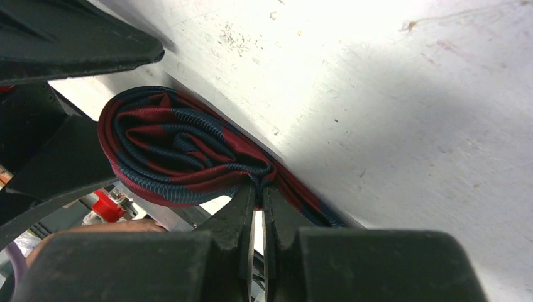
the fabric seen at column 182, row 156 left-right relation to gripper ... Left
